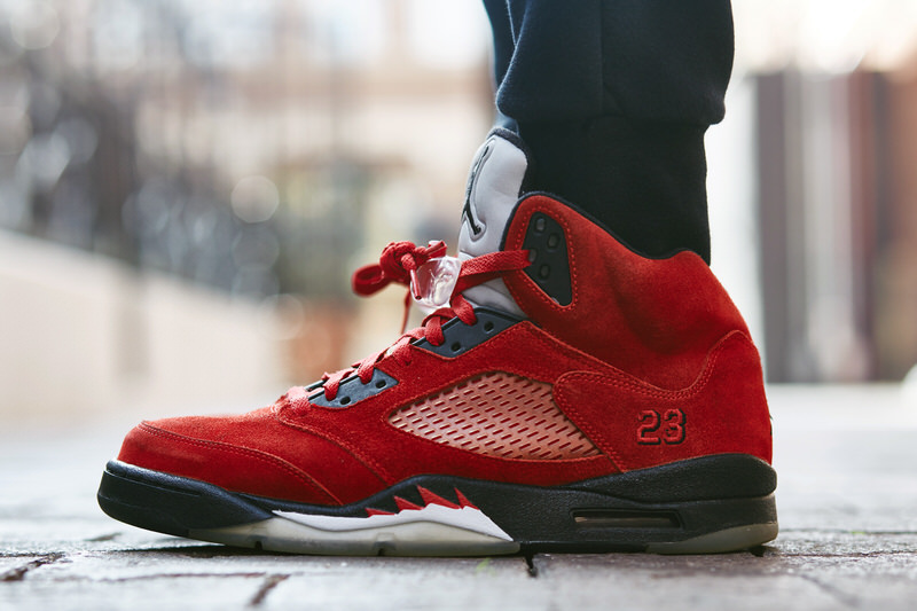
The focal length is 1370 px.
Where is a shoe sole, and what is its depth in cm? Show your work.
Position in the image: (470, 514)
Endpoints: (108, 514), (773, 509)
Size in the image = sqrt((773 - 108)^2 + (514 - 509)^2) = 665 px
Real size: about 29.1 cm
Depth = focal length * real size / size in the image = 1370 * 29.1 / 665 = 60.0 cm
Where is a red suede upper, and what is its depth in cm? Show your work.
Position in the image: (559, 347)
Endpoints: (119, 457), (743, 334)
Size in the image = sqrt((743 - 119)^2 + (457 - 334)^2) = 636 px
Real size: about 28.2 cm
Depth = focal length * real size / size in the image = 1370 * 28.2 / 636 = 60.7 cm
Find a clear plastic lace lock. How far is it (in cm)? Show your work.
Position in the image: (435, 282)
Endpoints: (418, 306), (453, 257)
Size in the image = sqrt((453 - 418)^2 + (306 - 257)^2) = 60 px
Real size: about 2.8 cm
Depth = focal length * real size / size in the image = 1370 * 2.8 / 60 = 63.9 cm
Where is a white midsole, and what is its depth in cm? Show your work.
Position in the image: (362, 538)
Endpoints: (188, 533), (518, 545)
Size in the image = sqrt((518 - 188)^2 + (545 - 533)^2) = 330 px
Real size: about 14.4 cm
Depth = focal length * real size / size in the image = 1370 * 14.4 / 330 = 59.8 cm
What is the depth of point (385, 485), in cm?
60.5
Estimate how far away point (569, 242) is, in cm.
61.2
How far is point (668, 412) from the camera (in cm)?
60.8
